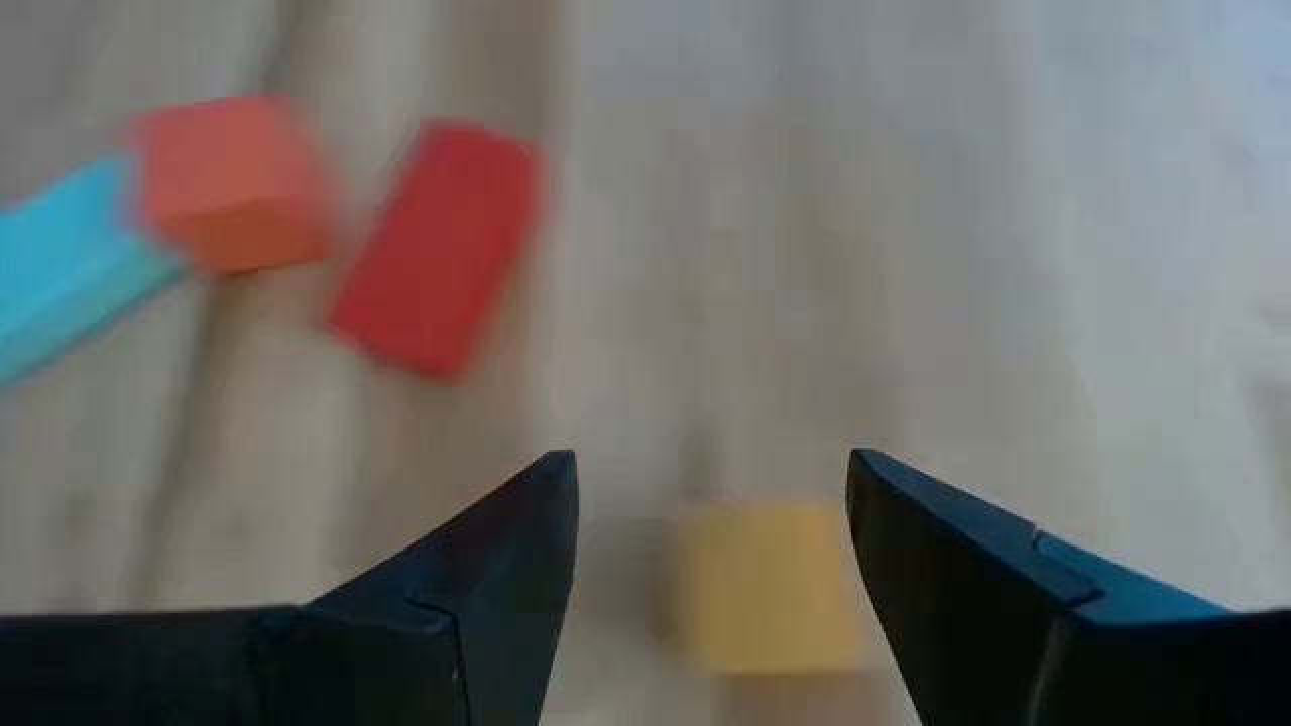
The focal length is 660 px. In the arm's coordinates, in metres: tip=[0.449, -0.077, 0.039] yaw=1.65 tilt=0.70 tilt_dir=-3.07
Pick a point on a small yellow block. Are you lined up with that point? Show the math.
Small yellow block: pixel (769, 618)
Going straight down, the gripper lands at: (701, 509)
Error right in the image ≈ 0.014 m
Error up in the image ≈ -0.023 m
Image right, in the arm's axes = (cos(yaw), sin(yaw)) = (cos(1.65), sin(1.65)) = (-0.079, 0.997)
Image up, in the arm's axes = (-sin(yaw), cos(yaw)) = (-0.997, -0.079)
Move = error right × image right + error up × image up = 0.014 × (-0.079, 0.997) + (-0.023) × (-0.997, -0.079) = (0.022, 0.016) m
New position = tip + move = (0.449, -0.077) + (0.022, 0.016) = (0.471, -0.061) m
Distance to move = √(0.022² + 0.016²) = 0.027 m
Lined up (within 0.02 m)? 0.027 ≥ 0.02, so no
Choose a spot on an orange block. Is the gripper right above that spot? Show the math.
Orange block: pixel (235, 190)
Going straight down, the gripper lands at: (701, 509)
Error right in the image ≈ -0.103 m
Error up in the image ≈ 0.063 m
Image right, in the arm's axes = (cos(yaw), sin(yaw)) = (cos(1.65), sin(1.65)) = (-0.079, 0.997)
Image up, in the arm's axes = (-sin(yaw), cos(yaw)) = (-0.997, -0.079)
Move = error right × image right + error up × image up = -0.103 × (-0.079, 0.997) + 0.063 × (-0.997, -0.079) = (-0.055, -0.108) m
New position = tip + move = (0.449, -0.077) + (-0.055, -0.108) = (0.394, -0.185) m
Distance to move = √((-0.055)² + (-0.108)²) = 0.121 m
Lined up (within 0.02 m)? 0.121 ≥ 0.02, so no
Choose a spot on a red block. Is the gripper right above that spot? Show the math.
Red block: pixel (424, 283)
Going straight down, the gripper lands at: (701, 509)
Error right in the image ≈ -0.064 m
Error up in the image ≈ 0.049 m
Image right, in the arm's axes = (cos(yaw), sin(yaw)) = (cos(1.65), sin(1.65)) = (-0.079, 0.997)
Image up, in the arm's axes = (-sin(yaw), cos(yaw)) = (-0.997, -0.079)
Move = error right × image right + error up × image up = -0.064 × (-0.079, 0.997) + 0.049 × (-0.997, -0.079) = (-0.044, -0.068) m
New position = tip + move = (0.449, -0.077) + (-0.044, -0.068) = (0.405, -0.145) m
Distance to move = √((-0.044)² + (-0.068)²) = 0.081 m
Lined up (within 0.02 m)? 0.081 ≥ 0.02, so no
